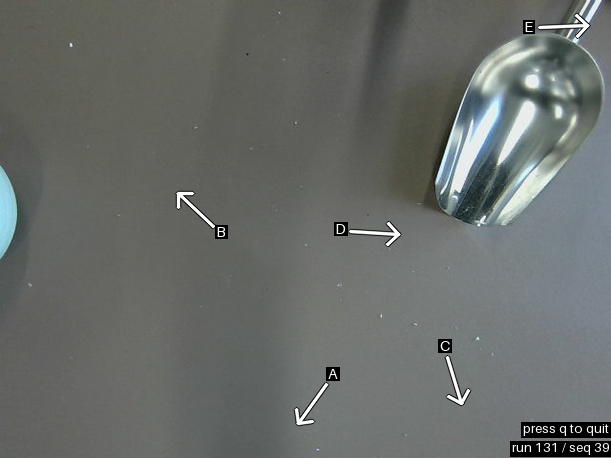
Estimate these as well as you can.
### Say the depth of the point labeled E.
0.337 metres.

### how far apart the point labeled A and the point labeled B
0.219 metres.

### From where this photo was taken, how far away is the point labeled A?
0.370 metres.

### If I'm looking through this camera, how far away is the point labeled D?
0.370 metres.

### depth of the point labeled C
0.367 metres.

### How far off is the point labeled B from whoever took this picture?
0.372 metres.

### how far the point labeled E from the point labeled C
0.317 metres.

